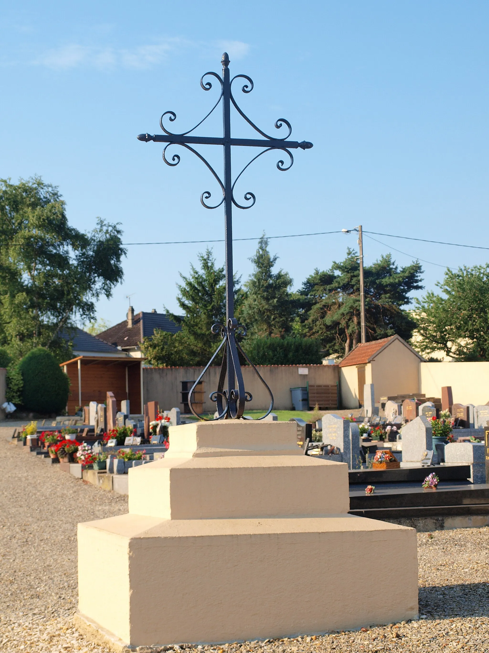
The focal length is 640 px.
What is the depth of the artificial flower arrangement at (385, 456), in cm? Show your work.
Opposite edges: (373, 461), (397, 460)
True size ≈ 40.7 cm
Size in the image = √((397 − 373)² + (461 − 460)²) = 24 px
Depth = focal length × true size ÷ size in the image = 640 × 40.7 ÷ 24 = 1085.3 cm
